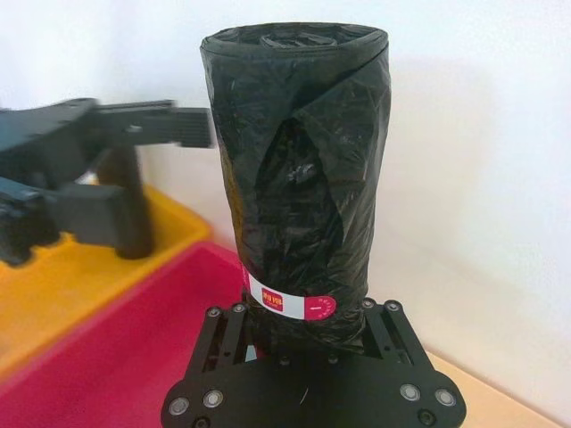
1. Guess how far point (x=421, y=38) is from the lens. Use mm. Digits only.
178
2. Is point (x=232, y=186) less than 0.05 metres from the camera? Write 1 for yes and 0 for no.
0
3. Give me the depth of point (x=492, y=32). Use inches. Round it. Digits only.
6
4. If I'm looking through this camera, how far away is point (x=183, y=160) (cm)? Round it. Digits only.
37
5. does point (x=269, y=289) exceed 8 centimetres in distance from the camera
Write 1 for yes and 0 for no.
1
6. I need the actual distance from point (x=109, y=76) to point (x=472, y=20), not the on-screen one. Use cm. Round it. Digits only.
37
